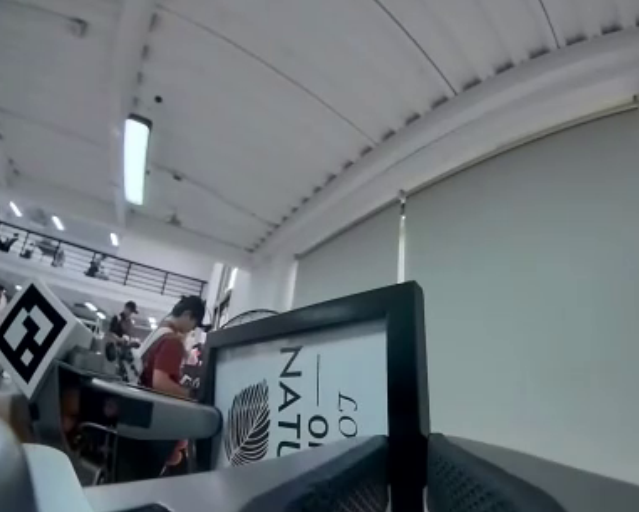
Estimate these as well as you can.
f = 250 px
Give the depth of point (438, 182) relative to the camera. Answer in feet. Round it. 7 feet
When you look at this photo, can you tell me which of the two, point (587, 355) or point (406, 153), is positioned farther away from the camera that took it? Point (406, 153)
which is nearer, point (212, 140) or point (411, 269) Point (411, 269)
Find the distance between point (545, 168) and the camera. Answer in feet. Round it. 4 feet
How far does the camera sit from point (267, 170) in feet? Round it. 10 feet
